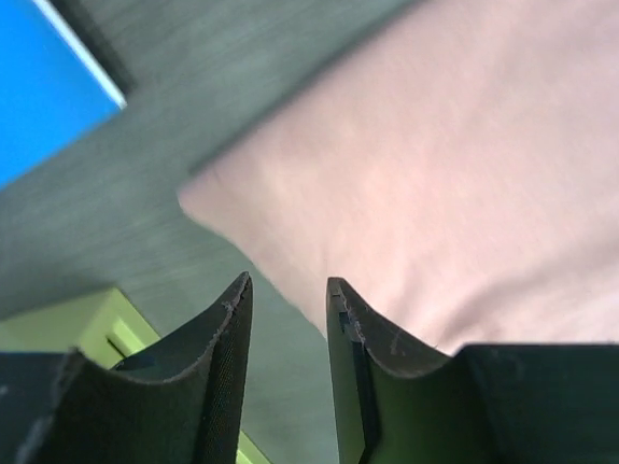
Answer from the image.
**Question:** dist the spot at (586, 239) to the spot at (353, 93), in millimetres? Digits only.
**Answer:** 137

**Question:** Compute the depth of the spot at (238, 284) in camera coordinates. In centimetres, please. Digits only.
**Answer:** 13.3

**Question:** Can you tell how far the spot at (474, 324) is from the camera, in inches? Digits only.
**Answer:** 10.0

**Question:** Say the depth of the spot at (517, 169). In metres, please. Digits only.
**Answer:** 0.193

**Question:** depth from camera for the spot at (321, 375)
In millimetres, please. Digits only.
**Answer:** 299

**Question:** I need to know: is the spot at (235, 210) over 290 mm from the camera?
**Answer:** No.

